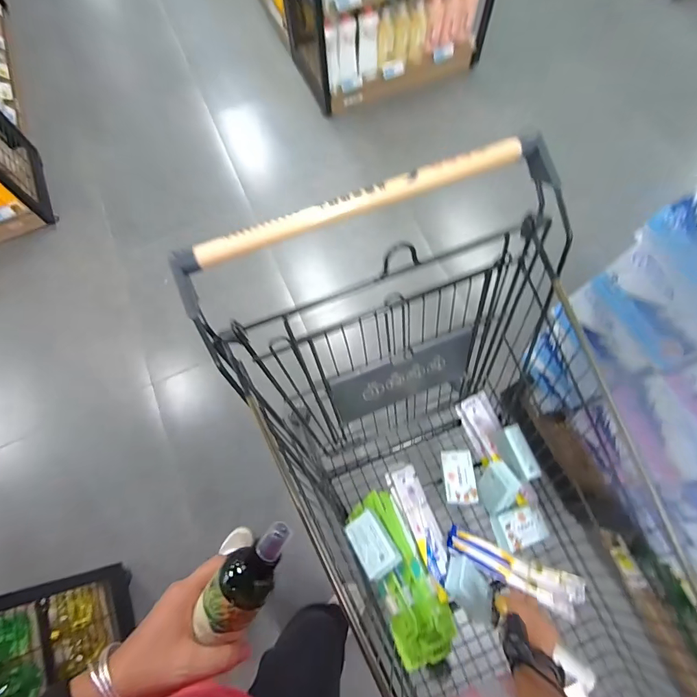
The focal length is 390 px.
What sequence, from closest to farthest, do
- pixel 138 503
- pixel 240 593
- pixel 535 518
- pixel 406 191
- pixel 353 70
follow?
pixel 240 593, pixel 406 191, pixel 535 518, pixel 138 503, pixel 353 70

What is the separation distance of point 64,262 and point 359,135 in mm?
1347

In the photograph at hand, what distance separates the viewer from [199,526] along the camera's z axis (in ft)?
3.858

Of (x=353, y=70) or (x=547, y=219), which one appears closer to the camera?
(x=547, y=219)

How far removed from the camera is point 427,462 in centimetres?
82.8

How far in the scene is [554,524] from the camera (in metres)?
0.714

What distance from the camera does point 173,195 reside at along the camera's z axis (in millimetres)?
1586

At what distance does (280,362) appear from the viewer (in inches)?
21.89

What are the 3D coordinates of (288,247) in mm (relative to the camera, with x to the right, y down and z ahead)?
(-268, -448, 1737)

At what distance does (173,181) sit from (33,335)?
803 millimetres

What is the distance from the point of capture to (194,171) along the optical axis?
162.3 cm

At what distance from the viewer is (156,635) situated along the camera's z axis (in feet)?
1.076

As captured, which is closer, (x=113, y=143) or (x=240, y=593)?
(x=240, y=593)

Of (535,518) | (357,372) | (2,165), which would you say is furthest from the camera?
(2,165)

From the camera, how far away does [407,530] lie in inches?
28.54

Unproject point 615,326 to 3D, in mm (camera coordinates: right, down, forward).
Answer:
(415, -34, 607)

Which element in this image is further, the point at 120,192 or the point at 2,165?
the point at 120,192

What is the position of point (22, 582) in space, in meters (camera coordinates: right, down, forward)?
(-0.927, 0.664, 1.106)

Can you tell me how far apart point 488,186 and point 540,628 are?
1.424m

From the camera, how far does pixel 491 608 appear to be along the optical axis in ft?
2.236

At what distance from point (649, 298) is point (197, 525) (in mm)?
1240

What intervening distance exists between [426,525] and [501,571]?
5.78 inches

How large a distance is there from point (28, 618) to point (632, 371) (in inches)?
49.39
